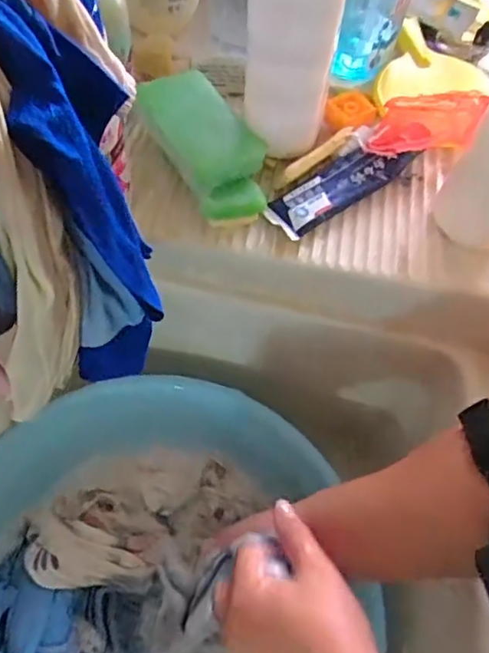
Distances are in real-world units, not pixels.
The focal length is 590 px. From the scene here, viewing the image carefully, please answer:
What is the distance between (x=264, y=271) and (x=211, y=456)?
0.660 ft

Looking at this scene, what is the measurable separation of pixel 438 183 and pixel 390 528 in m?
0.30

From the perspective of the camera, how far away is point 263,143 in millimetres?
482

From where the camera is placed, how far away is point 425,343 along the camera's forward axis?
49.4 cm

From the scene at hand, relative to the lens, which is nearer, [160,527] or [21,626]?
[21,626]

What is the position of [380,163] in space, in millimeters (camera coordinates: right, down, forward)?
(116, -141, 497)

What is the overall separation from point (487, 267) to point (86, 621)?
423 mm

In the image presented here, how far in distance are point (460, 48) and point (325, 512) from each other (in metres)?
0.49

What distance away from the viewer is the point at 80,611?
1.616ft

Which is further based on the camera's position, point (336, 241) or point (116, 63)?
point (336, 241)

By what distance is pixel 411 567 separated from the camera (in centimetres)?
38.6

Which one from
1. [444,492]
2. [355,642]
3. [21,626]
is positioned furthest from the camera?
[21,626]

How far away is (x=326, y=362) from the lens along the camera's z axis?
53.8 centimetres

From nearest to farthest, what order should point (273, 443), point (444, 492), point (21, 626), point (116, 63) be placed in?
1. point (116, 63)
2. point (444, 492)
3. point (21, 626)
4. point (273, 443)

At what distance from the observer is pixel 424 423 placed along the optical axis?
56.7 centimetres

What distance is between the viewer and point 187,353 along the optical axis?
569 mm

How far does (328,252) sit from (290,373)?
5.65 inches

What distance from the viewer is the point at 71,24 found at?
0.23 meters

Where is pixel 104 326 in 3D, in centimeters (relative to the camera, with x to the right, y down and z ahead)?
(-7.8, -0.1, 32.6)

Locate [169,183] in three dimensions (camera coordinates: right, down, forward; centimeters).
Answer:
(-6.5, -12.4, 49.3)

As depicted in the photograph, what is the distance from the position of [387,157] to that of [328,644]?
360mm

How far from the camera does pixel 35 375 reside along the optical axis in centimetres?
29.5

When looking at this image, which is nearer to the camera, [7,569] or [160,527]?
[7,569]
